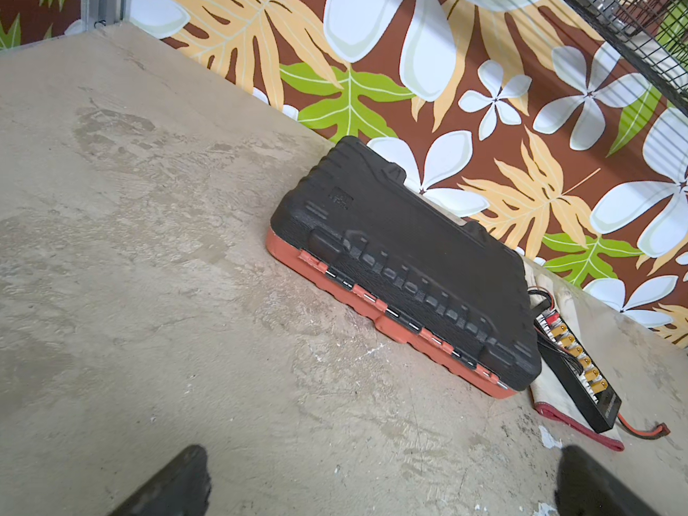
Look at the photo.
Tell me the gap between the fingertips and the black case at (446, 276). Approximately 242 mm.
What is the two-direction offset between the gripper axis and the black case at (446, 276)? Right: 61 mm, down: 65 mm.
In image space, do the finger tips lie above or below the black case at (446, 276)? Below.
